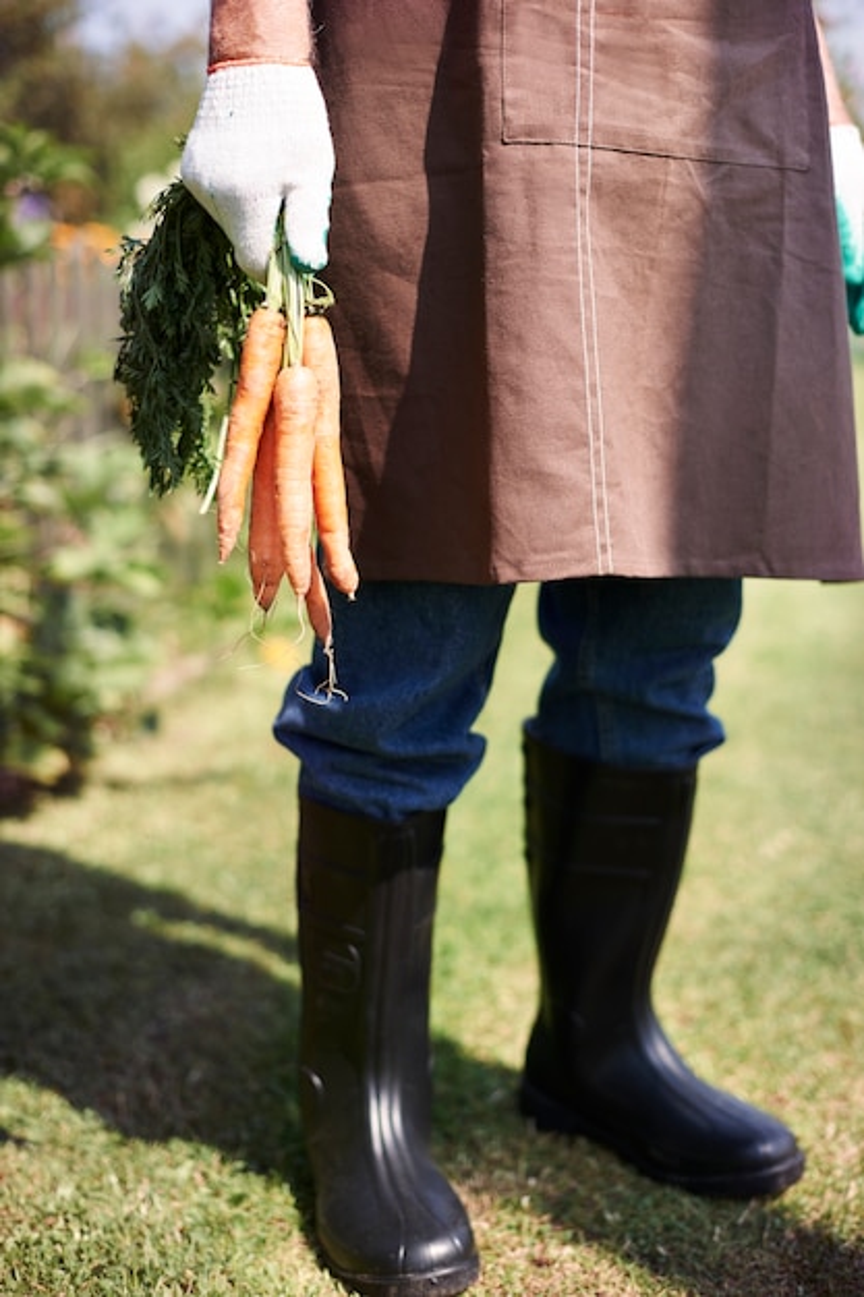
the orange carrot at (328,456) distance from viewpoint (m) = 1.472
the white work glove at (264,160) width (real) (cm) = 10.4
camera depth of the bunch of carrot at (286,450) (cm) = 144.7
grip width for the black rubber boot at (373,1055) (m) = 0.098
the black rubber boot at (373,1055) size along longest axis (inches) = 14.9
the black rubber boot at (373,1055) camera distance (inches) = 64.1
